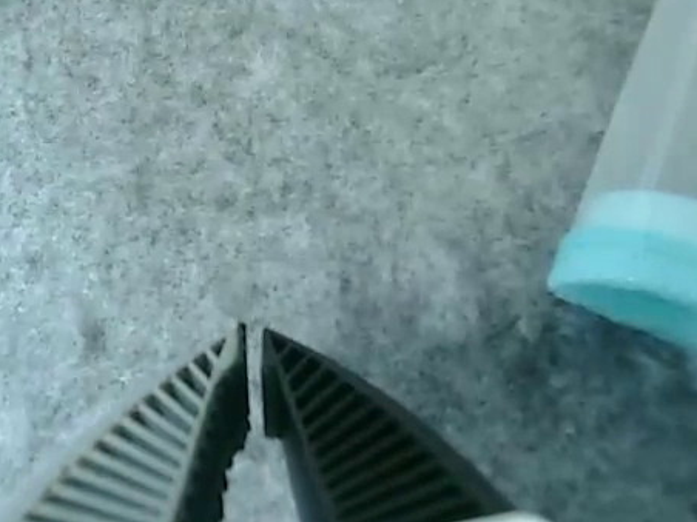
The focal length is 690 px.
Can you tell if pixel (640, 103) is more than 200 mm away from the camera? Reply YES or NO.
NO

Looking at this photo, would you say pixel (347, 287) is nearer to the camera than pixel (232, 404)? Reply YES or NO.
NO

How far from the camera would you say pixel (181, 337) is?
170 mm

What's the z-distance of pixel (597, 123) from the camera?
157 mm

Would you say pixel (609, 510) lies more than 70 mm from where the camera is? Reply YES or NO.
YES

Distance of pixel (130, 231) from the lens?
177 mm

